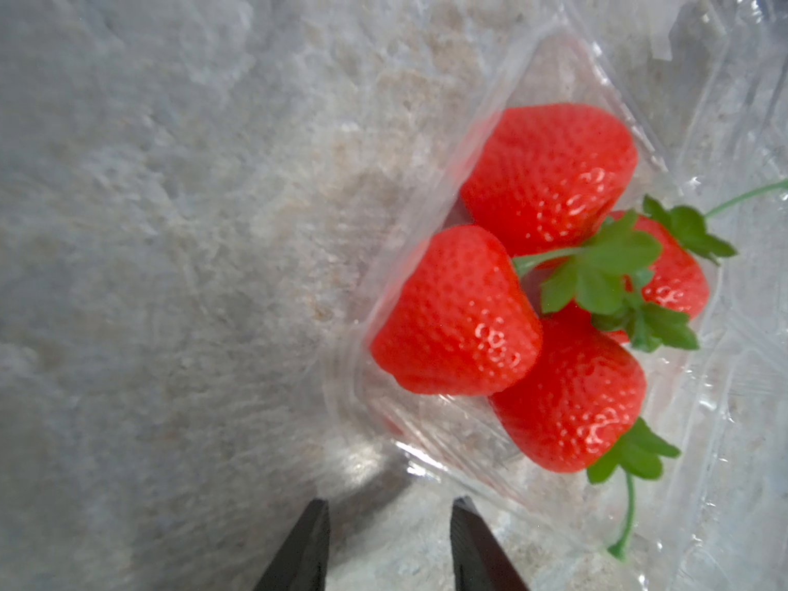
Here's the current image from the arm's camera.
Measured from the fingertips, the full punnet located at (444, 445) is 2.6 centimeters away.
